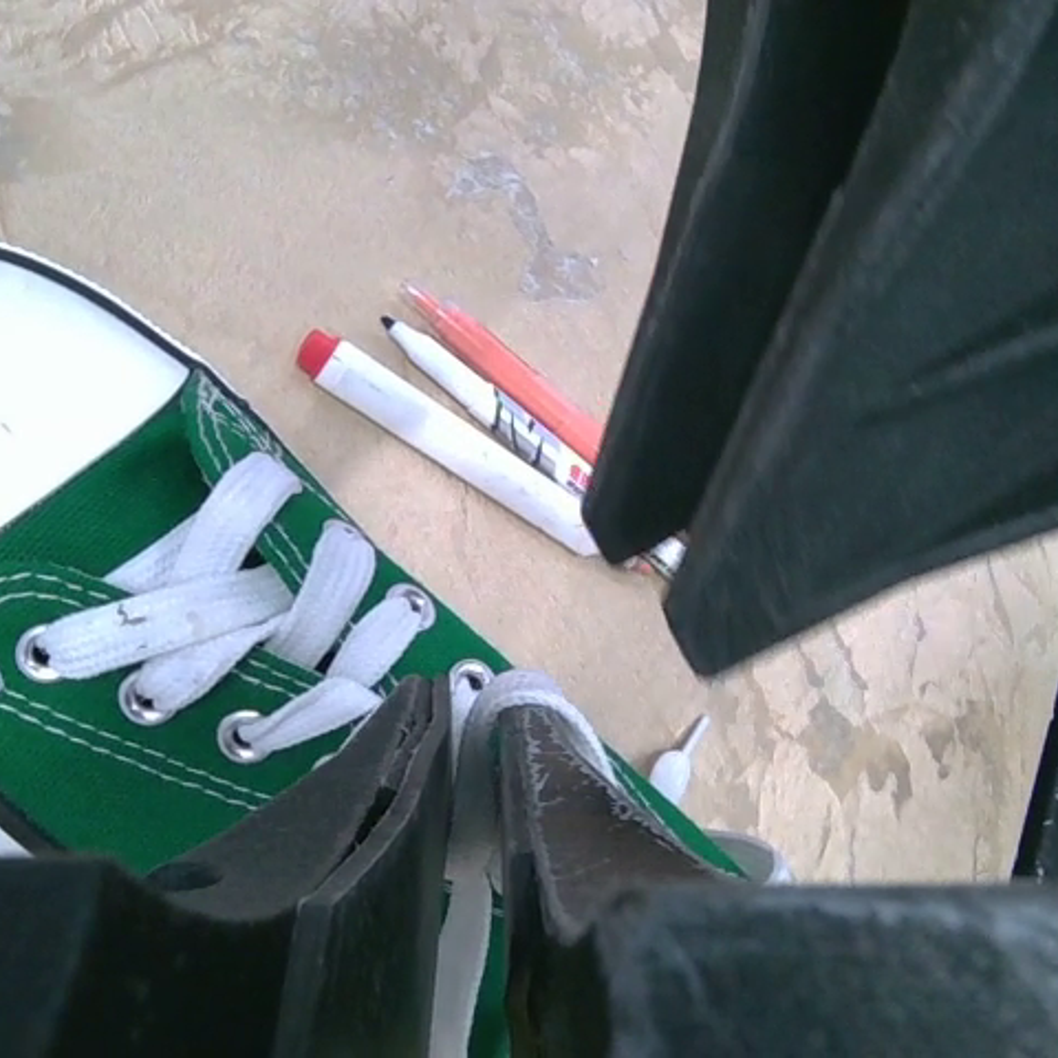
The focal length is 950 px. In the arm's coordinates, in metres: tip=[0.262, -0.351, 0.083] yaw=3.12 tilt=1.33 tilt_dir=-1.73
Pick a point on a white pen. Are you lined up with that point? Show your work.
White pen: pixel (331, 358)
Going straight down, the gripper lands at: (473, 698)
Error right in the picture ≈ -0.013 m
Error up in the picture ≈ 0.098 m
Picture right, in the arm's axes = (cos(yaw), sin(yaw)) = (cos(3.12), sin(3.12)) = (-1.000, 0.022)
Picture up, in the arm's axes = (-sin(yaw), cos(yaw)) = (-0.022, -1.000)
Move = error right × picture right + error up × picture up = -0.013 × (-1.000, 0.022) + 0.098 × (-0.022, -1.000) = (0.011, -0.098) m
New position = tip + move = (0.262, -0.351) + (0.011, -0.098) = (0.273, -0.449) m
Length of the move = √(0.011² + (-0.098)²) = 0.099 m
Lined up (within 0.02 m)? 0.099 ≥ 0.02, so no
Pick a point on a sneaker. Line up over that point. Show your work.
Sneaker: pixel (98, 622)
Going straight down, the gripper lands at: (473, 698)
Error right in the picture ≈ -0.054 m
Error up in the picture ≈ 0.010 m
Picture right, in the arm's axes = (cos(yaw), sin(yaw)) = (cos(3.12), sin(3.12)) = (-1.000, 0.022)
Picture up, in the arm's axes = (-sin(yaw), cos(yaw)) = (-0.022, -1.000)
Move = error right × picture right + error up × picture up = -0.054 × (-1.000, 0.022) + 0.010 × (-0.022, -1.000) = (0.054, -0.011) m
New position = tip + move = (0.262, -0.351) + (0.054, -0.011) = (0.316, -0.362) m
Length of the move = √(0.054² + (-0.011)²) = 0.055 m
Lined up to begin with (within 0.02 m)? 0.055 ≥ 0.02, so no
